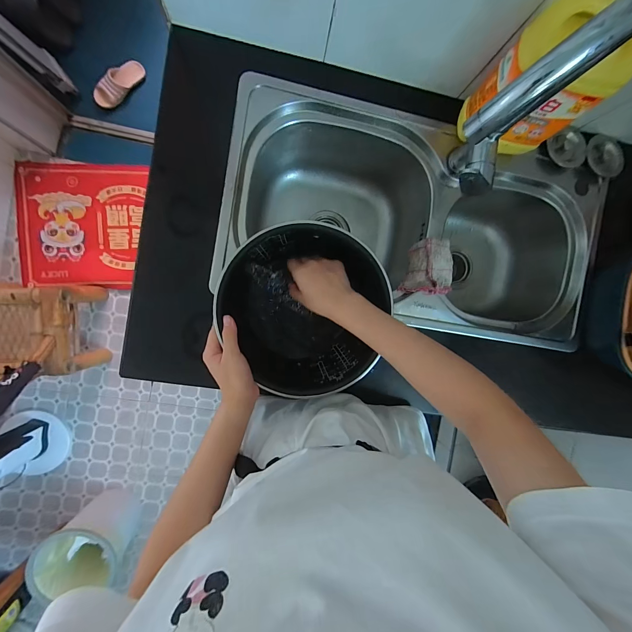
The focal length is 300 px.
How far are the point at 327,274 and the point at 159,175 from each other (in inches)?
13.03

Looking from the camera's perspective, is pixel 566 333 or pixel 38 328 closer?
pixel 566 333

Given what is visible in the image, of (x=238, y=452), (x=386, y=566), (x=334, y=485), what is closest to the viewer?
(x=386, y=566)

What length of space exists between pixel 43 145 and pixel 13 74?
0.250m

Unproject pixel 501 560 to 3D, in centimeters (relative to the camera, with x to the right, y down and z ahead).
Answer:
(11.1, 14.7, 18.2)

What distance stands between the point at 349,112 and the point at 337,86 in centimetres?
7.3

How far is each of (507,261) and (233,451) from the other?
28.44 inches

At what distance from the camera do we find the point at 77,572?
1.058 meters

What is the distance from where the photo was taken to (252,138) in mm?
509

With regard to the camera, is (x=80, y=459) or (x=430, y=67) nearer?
(x=430, y=67)

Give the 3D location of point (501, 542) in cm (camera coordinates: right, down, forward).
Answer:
(11.7, 14.3, 19.1)

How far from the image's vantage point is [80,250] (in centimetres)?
118.3

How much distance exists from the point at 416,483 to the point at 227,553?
0.501 ft

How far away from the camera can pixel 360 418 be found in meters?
0.429

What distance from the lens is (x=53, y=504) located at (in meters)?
1.219

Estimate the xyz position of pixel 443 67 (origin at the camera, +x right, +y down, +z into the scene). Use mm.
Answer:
(199, -388, 471)

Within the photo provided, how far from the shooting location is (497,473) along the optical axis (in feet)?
0.924

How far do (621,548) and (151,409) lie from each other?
4.567 ft

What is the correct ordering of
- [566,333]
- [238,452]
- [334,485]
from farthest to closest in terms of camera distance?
[566,333], [238,452], [334,485]

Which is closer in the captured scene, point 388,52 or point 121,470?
point 388,52

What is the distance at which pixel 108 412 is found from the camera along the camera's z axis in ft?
4.034

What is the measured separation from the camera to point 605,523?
0.197m

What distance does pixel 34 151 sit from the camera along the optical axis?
1.126 meters
